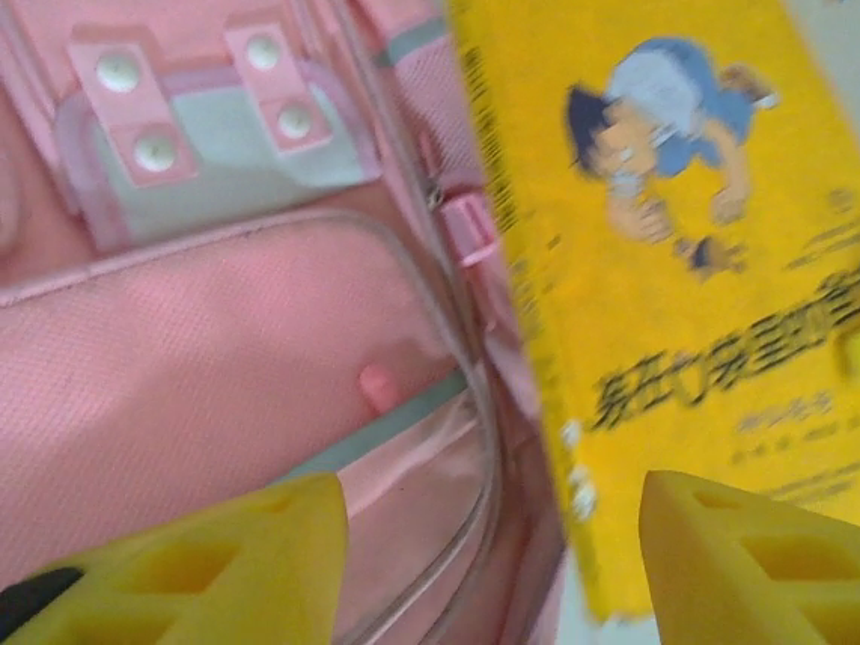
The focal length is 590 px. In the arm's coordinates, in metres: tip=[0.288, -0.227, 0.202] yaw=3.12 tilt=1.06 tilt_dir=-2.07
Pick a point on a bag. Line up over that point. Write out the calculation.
Bag: pixel (249, 238)
Where the gripper would land: (226, 532)
Gap right in the image ≈ -0.009 m (measured in the arm's xy plane; from this camera angle, the point appears right of the landing spot)
Gap up in the image ≈ 0.103 m
Image right, in the arm's axes = (cos(yaw), sin(yaw)) = (cos(3.12), sin(3.12)) = (-1.000, 0.022)
Image up, in the arm's axes = (-sin(yaw), cos(yaw)) = (-0.022, -1.000)
Move = gap right × image right + gap up × image up = -0.009 × (-1.000, 0.022) + 0.103 × (-0.022, -1.000) = (0.007, -0.103) m
Target = tip + move = (0.288, -0.227) + (0.007, -0.103) = (0.295, -0.330) m
Length of the move = √(0.007² + (-0.103)²) = 0.103 m
Lined up already (within 0.02 m)? 0.103 ≥ 0.02, so no
